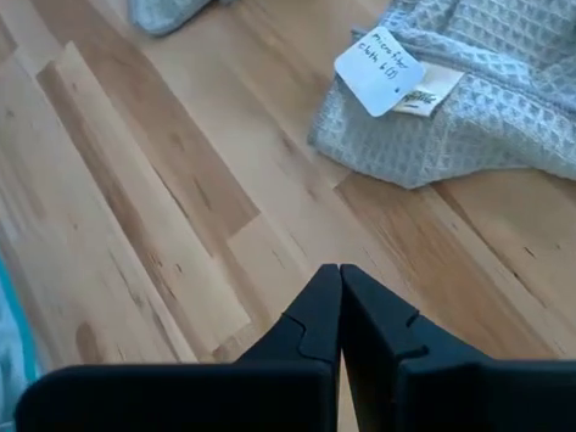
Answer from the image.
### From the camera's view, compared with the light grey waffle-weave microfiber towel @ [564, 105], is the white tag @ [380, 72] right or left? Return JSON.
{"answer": "left"}

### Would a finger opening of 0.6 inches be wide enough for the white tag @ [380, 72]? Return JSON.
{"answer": false}

